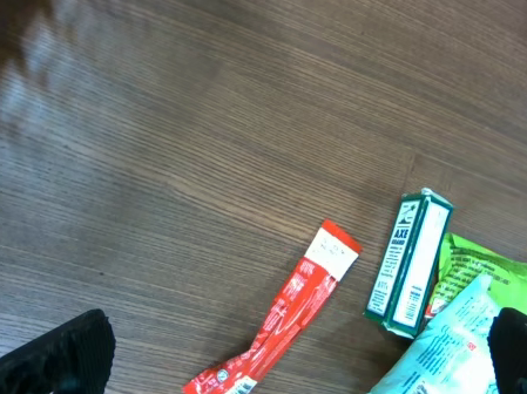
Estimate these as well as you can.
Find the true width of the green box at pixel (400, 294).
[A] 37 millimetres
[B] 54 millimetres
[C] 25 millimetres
A
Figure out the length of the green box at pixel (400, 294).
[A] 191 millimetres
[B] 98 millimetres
B
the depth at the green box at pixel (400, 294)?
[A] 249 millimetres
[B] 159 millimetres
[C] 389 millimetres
A
